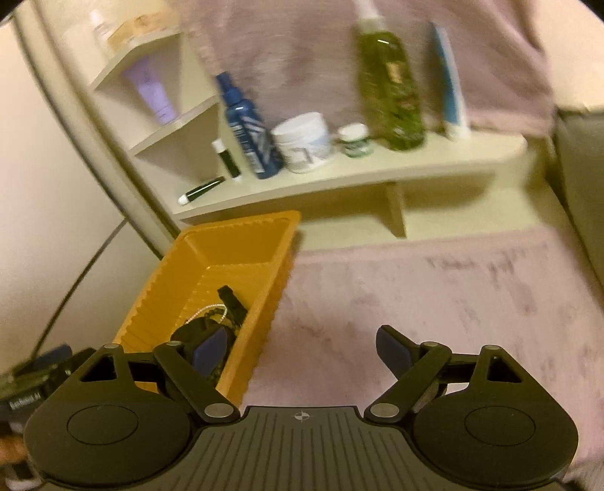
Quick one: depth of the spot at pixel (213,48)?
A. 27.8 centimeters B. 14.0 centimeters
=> A
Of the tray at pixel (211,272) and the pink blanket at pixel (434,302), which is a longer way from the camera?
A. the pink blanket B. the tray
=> B
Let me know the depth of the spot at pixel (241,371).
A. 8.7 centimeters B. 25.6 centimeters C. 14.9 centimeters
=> B
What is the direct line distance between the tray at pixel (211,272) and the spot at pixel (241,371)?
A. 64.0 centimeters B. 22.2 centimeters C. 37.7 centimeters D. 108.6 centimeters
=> B
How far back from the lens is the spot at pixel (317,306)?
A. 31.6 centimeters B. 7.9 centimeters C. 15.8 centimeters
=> A
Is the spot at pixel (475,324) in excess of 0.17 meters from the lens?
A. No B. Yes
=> B
